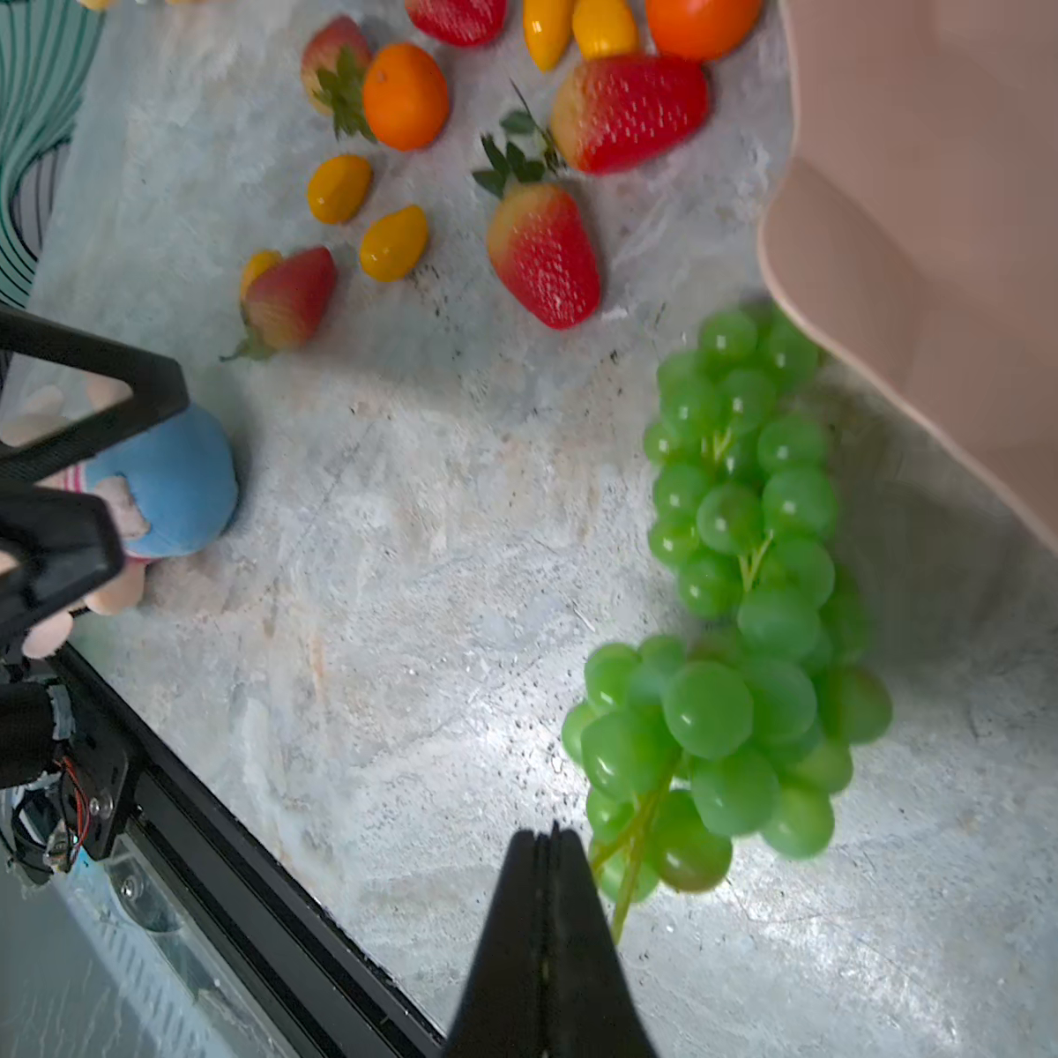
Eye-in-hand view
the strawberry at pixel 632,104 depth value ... 0.221 meters
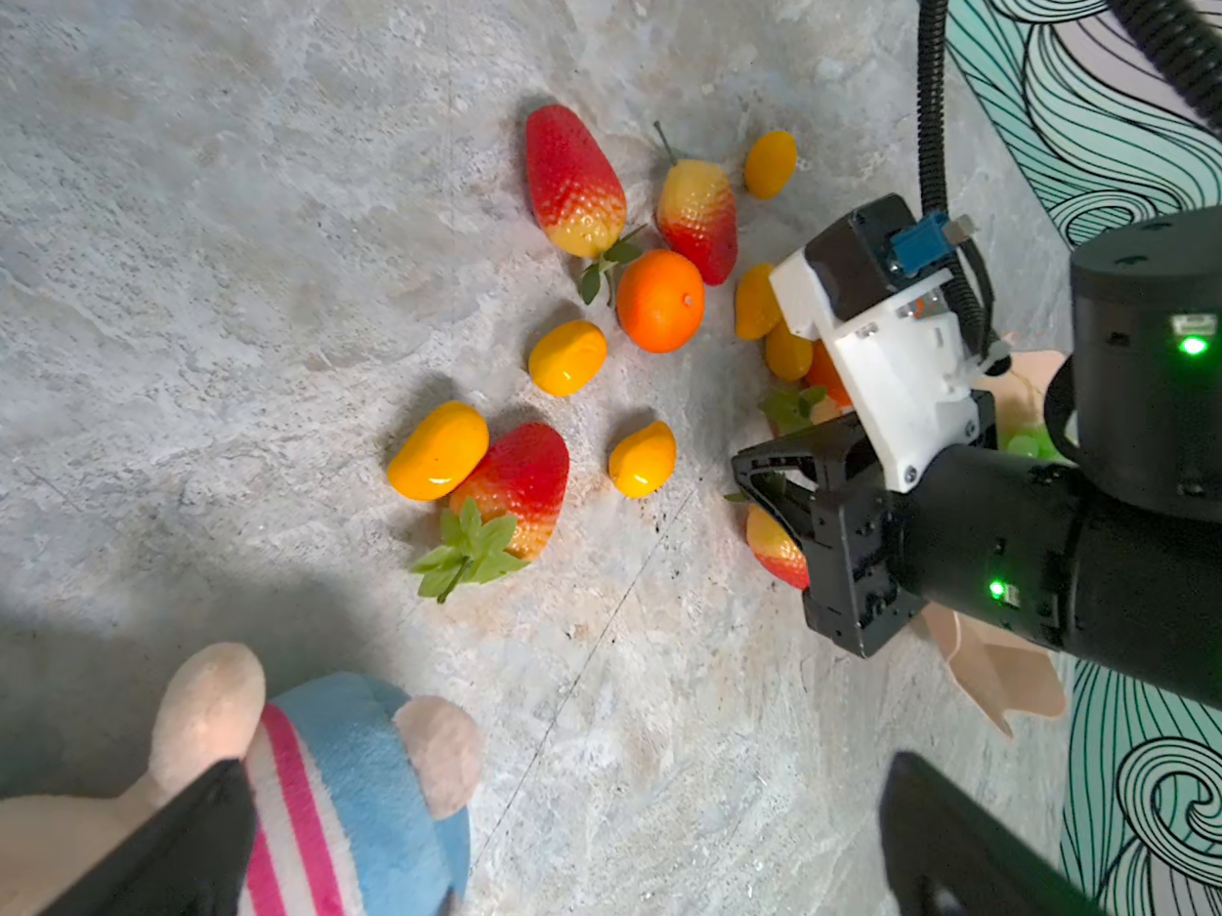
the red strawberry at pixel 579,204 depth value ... 0.260 meters
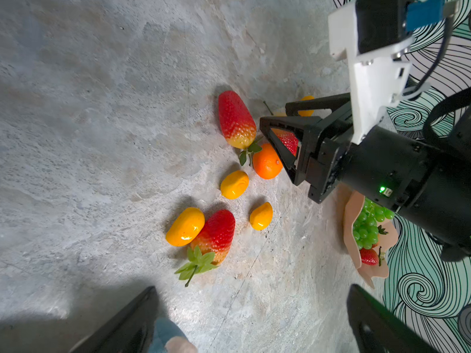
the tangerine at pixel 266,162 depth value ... 0.243 meters
